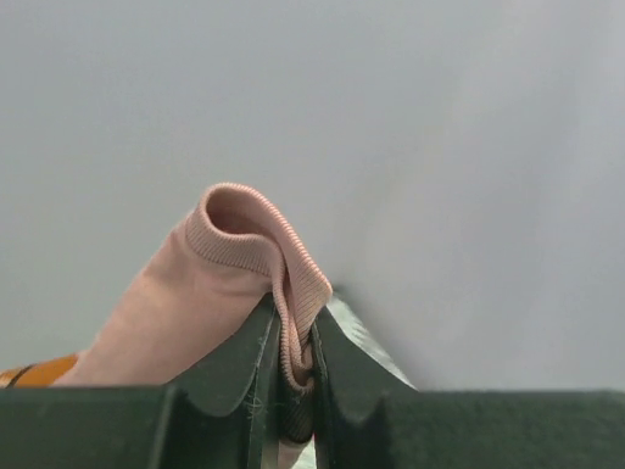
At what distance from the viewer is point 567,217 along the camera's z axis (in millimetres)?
693

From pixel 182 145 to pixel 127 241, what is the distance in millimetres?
149

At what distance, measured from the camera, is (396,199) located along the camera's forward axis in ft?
2.94

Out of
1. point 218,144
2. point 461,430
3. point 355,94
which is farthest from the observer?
point 355,94

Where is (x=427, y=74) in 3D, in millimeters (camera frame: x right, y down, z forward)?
(183, -255, 775)

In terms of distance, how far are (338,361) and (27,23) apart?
41.8cm

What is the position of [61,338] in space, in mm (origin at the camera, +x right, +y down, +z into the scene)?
(-350, 144, 647)

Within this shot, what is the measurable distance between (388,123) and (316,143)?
6.08 inches

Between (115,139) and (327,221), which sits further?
(327,221)

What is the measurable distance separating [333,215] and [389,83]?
263 mm

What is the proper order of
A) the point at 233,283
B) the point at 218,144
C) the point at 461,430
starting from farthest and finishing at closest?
the point at 218,144, the point at 233,283, the point at 461,430

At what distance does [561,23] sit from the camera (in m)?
0.66

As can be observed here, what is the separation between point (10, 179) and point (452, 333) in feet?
2.33

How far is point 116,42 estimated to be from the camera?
1.417 feet

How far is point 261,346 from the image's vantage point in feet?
0.32

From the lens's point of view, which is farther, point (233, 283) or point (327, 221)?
point (327, 221)

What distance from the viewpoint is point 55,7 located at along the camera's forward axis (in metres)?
0.38

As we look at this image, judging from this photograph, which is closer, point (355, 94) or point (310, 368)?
point (310, 368)

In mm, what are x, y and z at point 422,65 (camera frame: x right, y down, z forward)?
(169, -262, 749)

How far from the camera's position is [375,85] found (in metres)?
0.71

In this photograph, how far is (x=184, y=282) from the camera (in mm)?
147

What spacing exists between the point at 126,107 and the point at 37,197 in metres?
0.13

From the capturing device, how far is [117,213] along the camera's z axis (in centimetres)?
56.7
